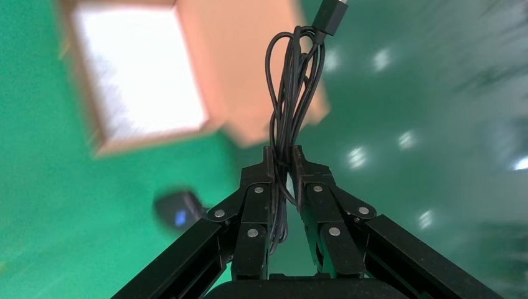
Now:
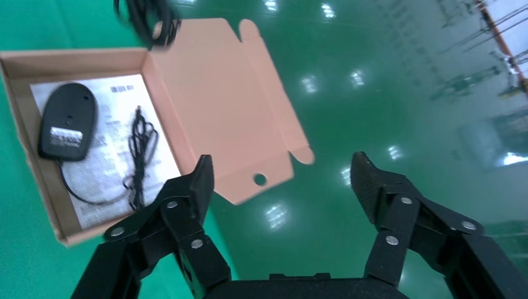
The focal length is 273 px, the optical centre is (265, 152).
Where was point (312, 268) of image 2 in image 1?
hidden
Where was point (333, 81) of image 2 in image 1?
[358, 57]
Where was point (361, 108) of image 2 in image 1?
[382, 87]
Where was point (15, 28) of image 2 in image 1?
out of view
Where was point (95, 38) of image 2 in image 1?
out of view
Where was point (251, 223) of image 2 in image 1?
hidden
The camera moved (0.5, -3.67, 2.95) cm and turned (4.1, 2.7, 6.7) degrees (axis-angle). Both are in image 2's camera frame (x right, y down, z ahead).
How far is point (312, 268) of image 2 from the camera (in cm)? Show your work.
In image 1: hidden, so can't triangulate
Estimated depth ≈ 48.3 cm
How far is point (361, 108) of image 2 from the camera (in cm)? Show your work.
In image 1: (382, 87)
Lens distortion: small
Without the rotation = (382, 87) rotated by (-4.1, -2.7, -6.7) degrees = (358, 96)
Shift in y = 96 - 108 = -12 px
Pixels from centre = 96 - 152 = -56 px
Depth = (focal length · move down - pixels from centre · move ahead) / shift = (273 · (-3.67) - (-56) · 2.95) / (-12) = (-1001.91 - (-165.2)) / (-12) = -836.71 / (-12) = 69.7 cm
